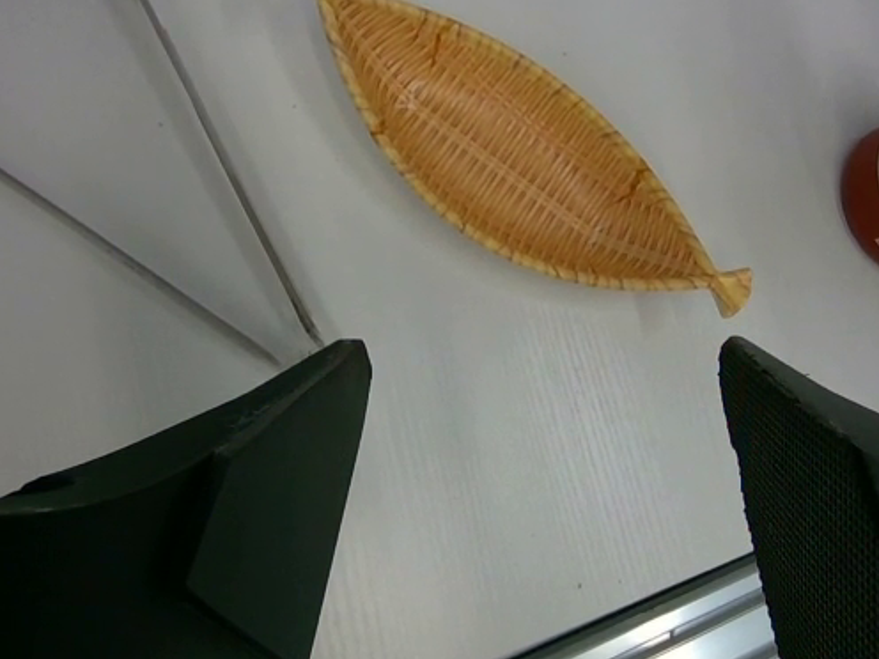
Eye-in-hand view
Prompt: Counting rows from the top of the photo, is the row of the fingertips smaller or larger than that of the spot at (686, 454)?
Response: smaller

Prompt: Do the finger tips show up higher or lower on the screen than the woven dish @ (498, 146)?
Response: lower

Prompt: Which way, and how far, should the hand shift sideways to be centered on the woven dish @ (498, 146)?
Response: 2.3cm to the left

